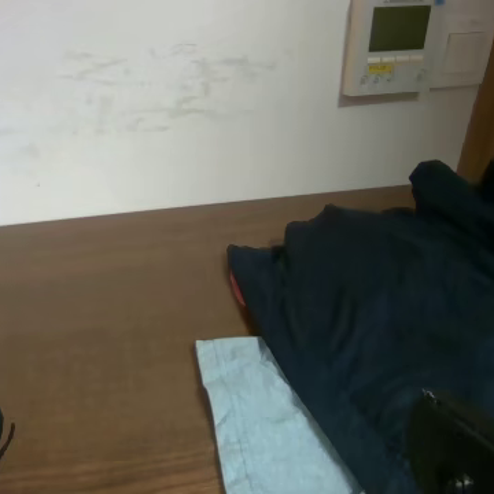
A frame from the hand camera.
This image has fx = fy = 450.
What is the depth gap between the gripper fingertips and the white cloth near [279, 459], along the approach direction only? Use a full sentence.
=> The approach depth from the fingertips to the white cloth near [279, 459] is about 0.123 m.
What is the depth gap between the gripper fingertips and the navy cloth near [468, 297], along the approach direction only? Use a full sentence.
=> The approach depth from the fingertips to the navy cloth near [468, 297] is about 0.230 m.
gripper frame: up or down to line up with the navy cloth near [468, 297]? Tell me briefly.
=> Shift down.
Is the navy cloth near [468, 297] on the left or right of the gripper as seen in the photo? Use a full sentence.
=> To grasp the navy cloth near [468, 297], the jaws have to slide right.
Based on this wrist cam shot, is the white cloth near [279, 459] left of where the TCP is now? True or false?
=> false
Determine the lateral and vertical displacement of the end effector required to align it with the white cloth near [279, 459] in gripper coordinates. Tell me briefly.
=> Shift 0.048 m right and 0.162 m down.
